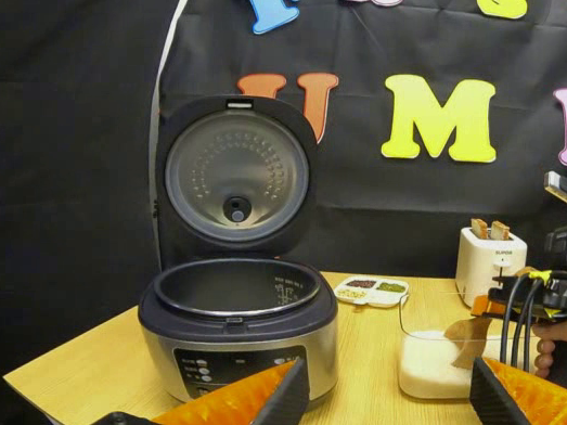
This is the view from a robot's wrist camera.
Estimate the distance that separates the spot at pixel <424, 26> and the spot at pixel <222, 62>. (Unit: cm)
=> 65 centimetres
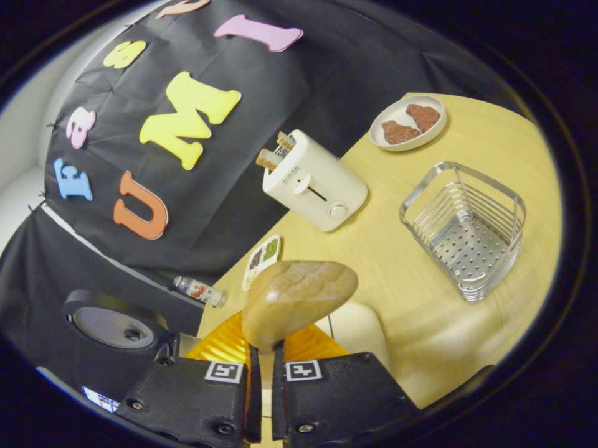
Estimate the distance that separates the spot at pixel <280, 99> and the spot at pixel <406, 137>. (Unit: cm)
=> 39 centimetres
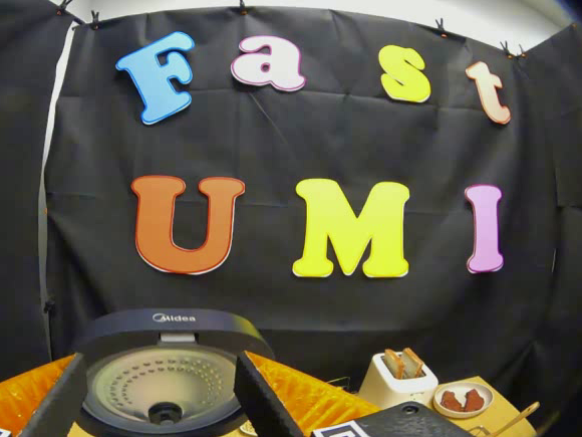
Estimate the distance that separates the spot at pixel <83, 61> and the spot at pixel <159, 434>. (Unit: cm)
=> 115 centimetres
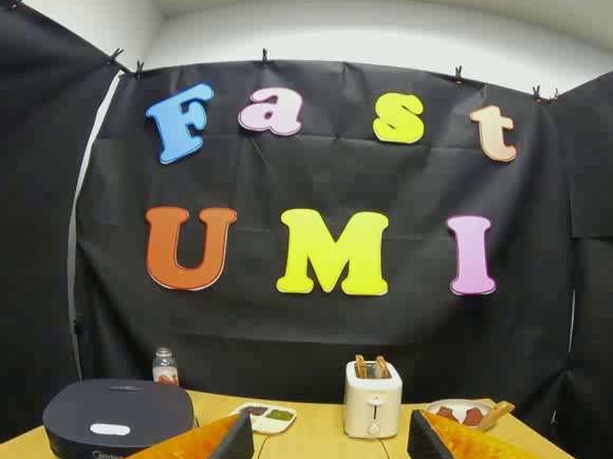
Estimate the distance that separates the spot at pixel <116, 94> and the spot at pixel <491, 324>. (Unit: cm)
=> 167 centimetres
